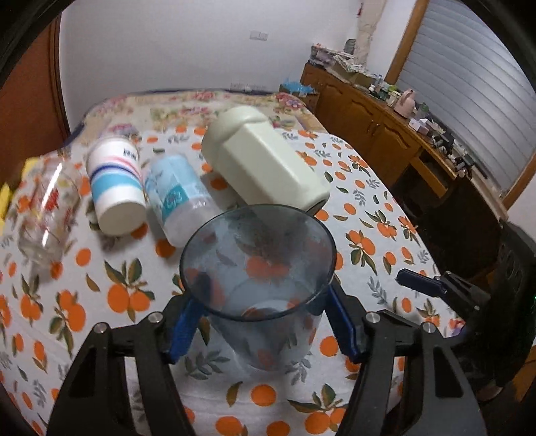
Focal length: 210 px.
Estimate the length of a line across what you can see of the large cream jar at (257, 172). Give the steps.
Actual span ≈ 7.3 cm
Endpoints: (236, 192), (288, 144)
Apparent span = √((288 - 236)² + (192 - 144)²) = 71 px
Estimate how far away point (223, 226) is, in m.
0.114
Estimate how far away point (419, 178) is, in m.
1.137
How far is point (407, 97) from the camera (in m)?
1.038
